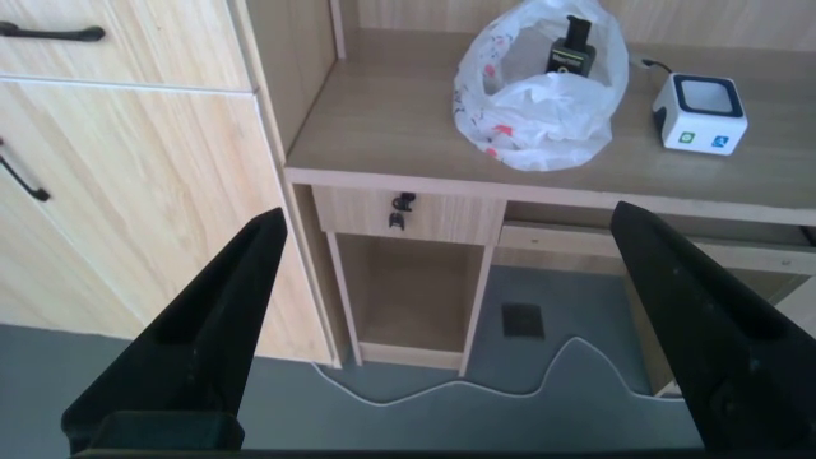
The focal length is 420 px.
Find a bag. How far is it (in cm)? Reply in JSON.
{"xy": [542, 83], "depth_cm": 45.8}
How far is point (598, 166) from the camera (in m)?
0.55
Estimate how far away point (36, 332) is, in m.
1.02
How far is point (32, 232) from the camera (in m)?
0.70
